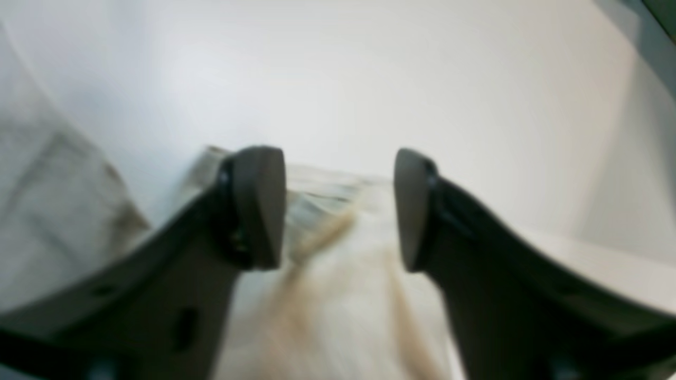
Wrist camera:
> What's the distance to the point at x=83, y=21 from the camera position, in inches? Number only.
6.0
> What's the distance to the point at x=31, y=84 from the camera position, in inches? Number only.
5.5
> What's the distance to the point at x=522, y=173 from the camera position, in inches? Number only.
8.8
